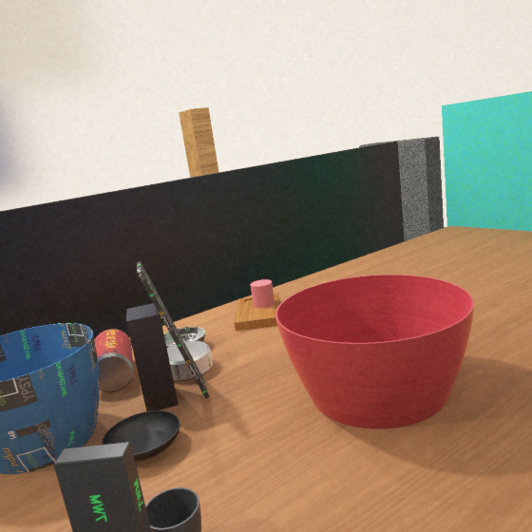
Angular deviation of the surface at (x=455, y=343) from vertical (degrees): 11°
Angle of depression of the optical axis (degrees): 14°
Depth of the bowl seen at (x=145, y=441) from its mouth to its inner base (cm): 2 centimeters
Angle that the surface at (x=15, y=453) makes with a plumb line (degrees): 15°
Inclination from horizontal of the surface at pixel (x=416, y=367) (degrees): 77°
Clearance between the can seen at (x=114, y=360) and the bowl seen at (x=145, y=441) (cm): 13 centimeters
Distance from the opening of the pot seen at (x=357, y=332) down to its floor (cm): 12 centimeters
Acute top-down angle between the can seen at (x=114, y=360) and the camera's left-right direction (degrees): 73°
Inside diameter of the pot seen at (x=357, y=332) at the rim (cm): 24 centimeters
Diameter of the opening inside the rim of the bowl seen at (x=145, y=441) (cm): 9 centimeters
